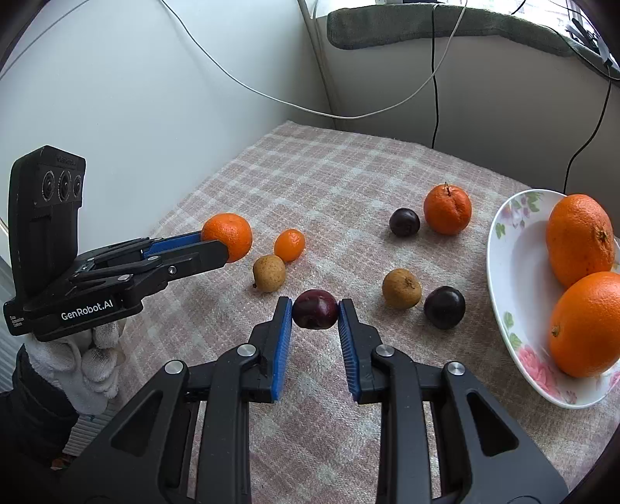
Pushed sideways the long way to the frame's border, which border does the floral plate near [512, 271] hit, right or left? left
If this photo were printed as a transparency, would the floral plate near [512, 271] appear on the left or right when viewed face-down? left
